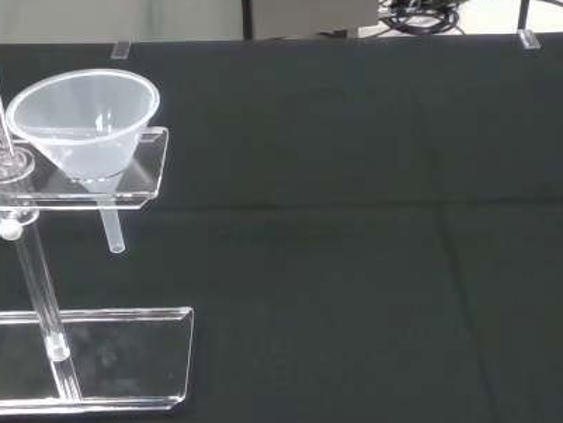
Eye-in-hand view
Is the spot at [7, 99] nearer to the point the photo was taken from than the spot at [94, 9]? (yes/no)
Yes

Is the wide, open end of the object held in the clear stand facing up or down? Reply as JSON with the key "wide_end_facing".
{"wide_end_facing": "up"}

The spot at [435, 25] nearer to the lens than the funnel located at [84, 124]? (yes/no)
No

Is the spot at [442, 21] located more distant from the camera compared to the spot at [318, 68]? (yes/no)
Yes

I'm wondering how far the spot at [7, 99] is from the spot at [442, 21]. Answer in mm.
Just about 1476 millimetres.

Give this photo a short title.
Plastic funnel on a clear stand

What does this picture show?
A translucent plastic funnel sits in a clear plastic stand at the left of a dark, mostly empty surface, with some cables in the background.

